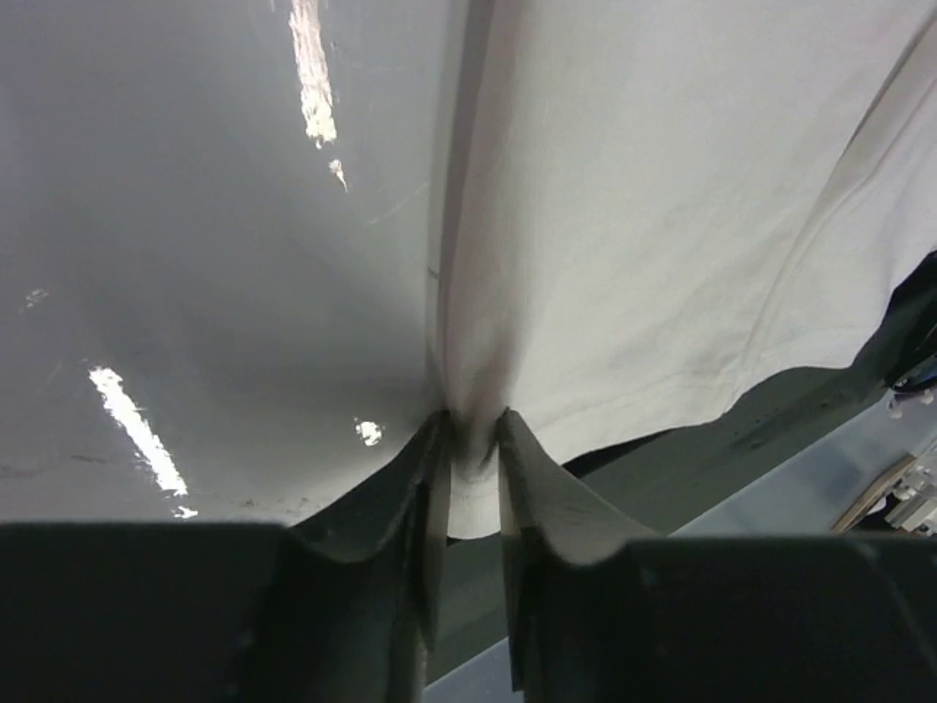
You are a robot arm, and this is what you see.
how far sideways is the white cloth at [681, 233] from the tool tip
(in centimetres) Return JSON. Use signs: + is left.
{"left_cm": -5.6}
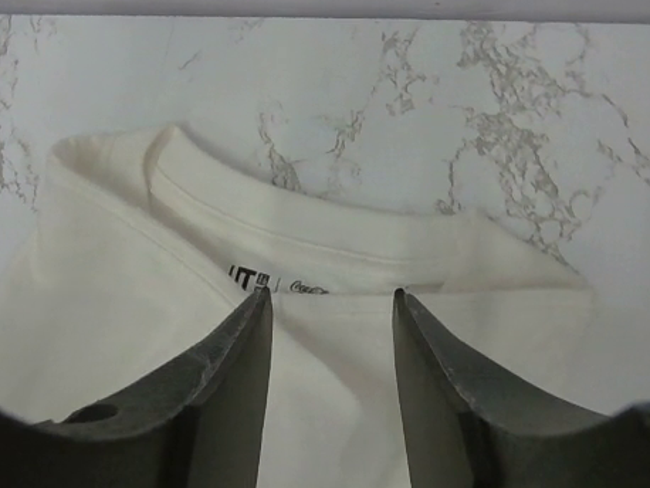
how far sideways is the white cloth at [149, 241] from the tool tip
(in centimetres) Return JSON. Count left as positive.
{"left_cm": 8.4}
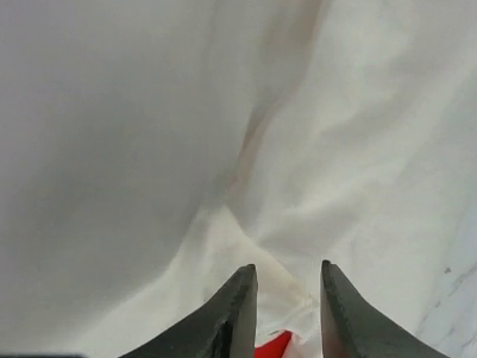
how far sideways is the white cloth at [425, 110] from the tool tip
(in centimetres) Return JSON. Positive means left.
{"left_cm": -6.6}
